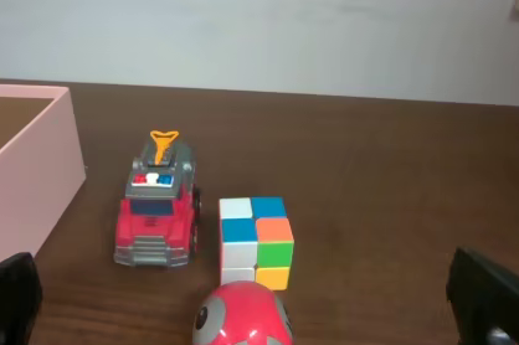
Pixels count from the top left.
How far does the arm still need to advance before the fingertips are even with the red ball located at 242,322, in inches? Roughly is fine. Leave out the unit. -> 3
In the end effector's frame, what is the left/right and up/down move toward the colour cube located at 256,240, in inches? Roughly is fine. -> 1 to the right; 5 down
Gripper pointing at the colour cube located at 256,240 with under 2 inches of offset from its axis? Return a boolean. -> false
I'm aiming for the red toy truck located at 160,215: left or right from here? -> left
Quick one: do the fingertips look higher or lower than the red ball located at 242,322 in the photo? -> higher
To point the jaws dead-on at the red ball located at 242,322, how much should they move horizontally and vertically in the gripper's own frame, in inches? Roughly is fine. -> 0 to the right; 5 down
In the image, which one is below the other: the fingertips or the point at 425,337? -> the point at 425,337
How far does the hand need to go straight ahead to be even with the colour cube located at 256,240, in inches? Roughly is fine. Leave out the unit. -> 6
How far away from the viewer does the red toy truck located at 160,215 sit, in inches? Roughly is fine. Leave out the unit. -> 12
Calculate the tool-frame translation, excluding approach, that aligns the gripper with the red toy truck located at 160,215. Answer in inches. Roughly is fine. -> 2 to the left; 5 down
